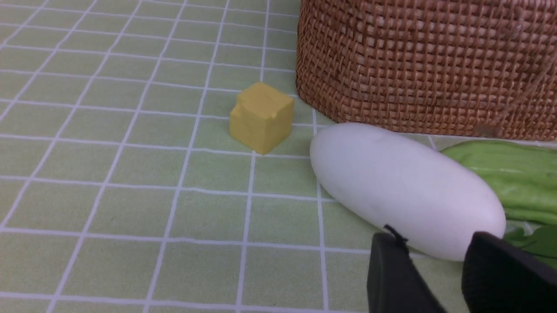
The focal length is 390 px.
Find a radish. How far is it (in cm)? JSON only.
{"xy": [395, 181], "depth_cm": 21.4}
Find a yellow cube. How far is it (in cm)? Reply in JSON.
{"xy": [262, 114], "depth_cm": 26.6}
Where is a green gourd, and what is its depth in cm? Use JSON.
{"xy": [515, 166], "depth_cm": 23.6}
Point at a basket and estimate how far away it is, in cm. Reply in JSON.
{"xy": [424, 66], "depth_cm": 27.6}
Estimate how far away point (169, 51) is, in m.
0.376
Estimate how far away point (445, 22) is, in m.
0.255
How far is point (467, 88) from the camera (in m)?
0.286
